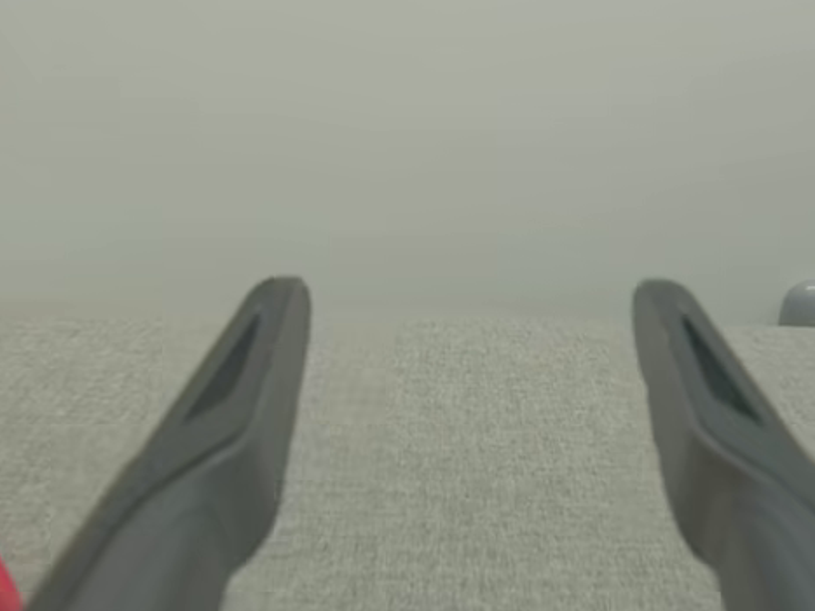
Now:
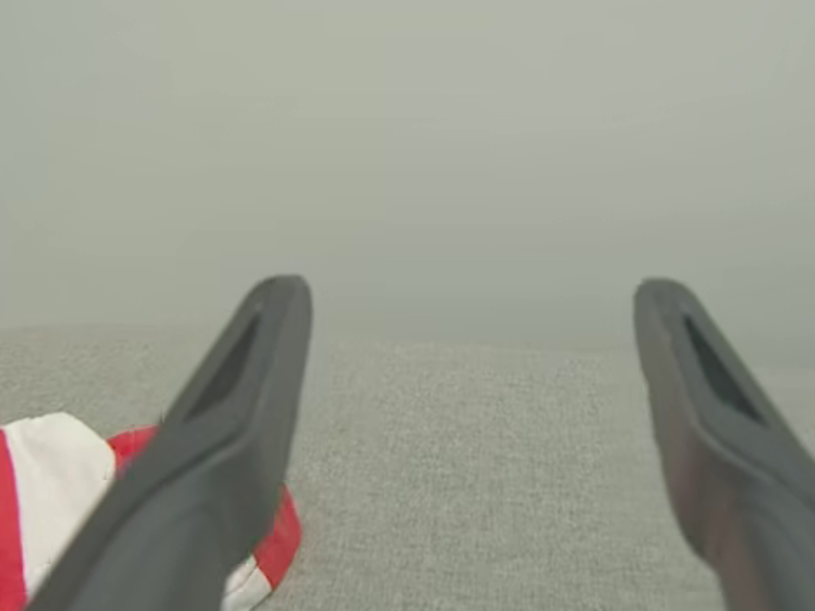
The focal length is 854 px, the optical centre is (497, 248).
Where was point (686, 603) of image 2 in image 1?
out of view
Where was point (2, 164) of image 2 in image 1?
out of view
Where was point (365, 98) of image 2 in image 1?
[219, 4]
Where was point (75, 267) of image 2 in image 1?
out of view
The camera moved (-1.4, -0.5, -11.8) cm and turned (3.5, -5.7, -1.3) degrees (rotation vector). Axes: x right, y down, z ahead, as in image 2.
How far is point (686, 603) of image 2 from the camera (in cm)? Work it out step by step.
Match in image 1: out of view, so can't triangulate
Estimated depth: about 27.4 cm
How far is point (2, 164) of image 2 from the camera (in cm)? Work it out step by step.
Match in image 1: out of view, so can't triangulate
Estimated depth: about 73.5 cm
